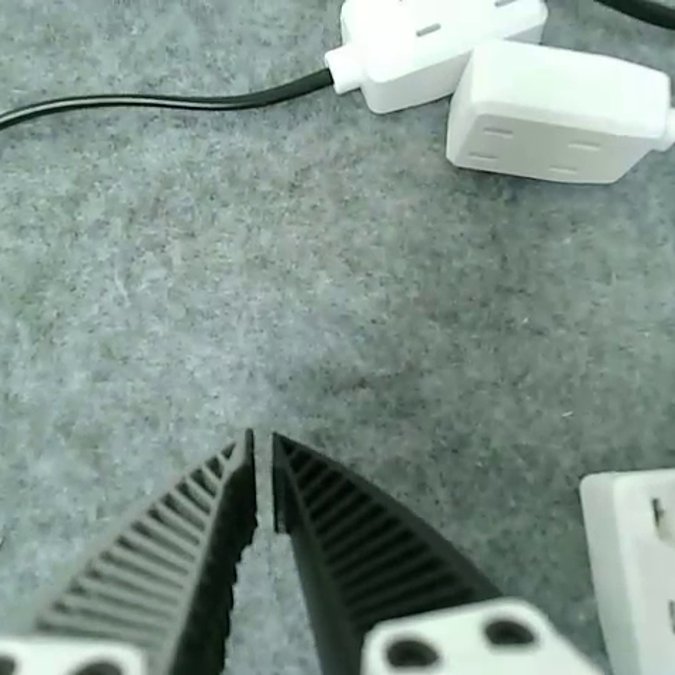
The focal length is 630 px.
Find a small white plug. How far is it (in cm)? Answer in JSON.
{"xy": [550, 113], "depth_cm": 15.3}
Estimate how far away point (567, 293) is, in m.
0.173
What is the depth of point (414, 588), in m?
0.078
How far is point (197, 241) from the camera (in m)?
0.176
